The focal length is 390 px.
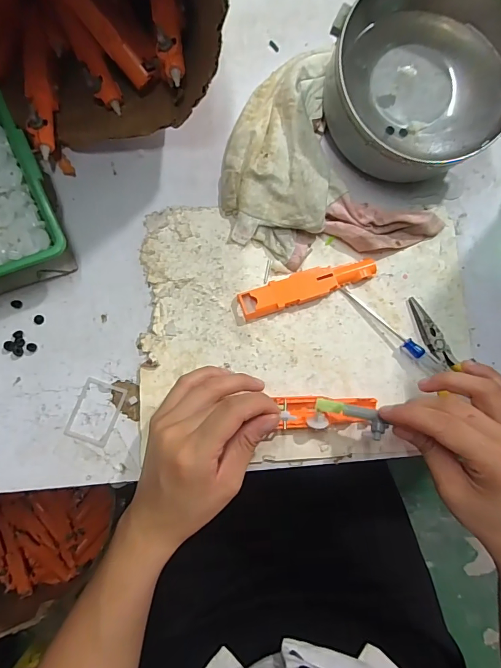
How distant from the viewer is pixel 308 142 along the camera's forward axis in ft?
1.062

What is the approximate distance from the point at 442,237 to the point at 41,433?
1.203 feet

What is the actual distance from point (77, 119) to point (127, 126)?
45mm

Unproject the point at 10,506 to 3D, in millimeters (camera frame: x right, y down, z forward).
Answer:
(-428, 307, 685)

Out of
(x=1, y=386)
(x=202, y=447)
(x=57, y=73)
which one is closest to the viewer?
(x=202, y=447)

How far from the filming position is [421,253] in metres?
0.348

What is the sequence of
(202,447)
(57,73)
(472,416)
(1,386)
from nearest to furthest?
(202,447)
(472,416)
(1,386)
(57,73)

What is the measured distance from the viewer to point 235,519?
391 millimetres

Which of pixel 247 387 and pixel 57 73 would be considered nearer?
pixel 247 387

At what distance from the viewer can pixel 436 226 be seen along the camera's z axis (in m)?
0.344

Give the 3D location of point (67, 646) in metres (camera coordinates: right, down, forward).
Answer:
(-0.124, 0.212, 0.259)

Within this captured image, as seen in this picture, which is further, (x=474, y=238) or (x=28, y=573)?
(x=28, y=573)

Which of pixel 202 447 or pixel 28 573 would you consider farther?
pixel 28 573

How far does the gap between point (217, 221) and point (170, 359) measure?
0.402 feet

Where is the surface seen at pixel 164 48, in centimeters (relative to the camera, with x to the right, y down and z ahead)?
(-6.0, -19.7, 27.3)

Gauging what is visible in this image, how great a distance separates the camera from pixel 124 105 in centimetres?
32.1

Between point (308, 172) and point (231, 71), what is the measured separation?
13.1 cm

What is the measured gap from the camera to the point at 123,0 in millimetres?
305

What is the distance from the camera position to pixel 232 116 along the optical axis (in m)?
0.349

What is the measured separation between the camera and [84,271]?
0.311 m

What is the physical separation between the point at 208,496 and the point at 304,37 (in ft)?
1.325

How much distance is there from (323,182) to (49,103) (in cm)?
22.5

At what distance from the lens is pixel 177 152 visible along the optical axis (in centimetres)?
33.6
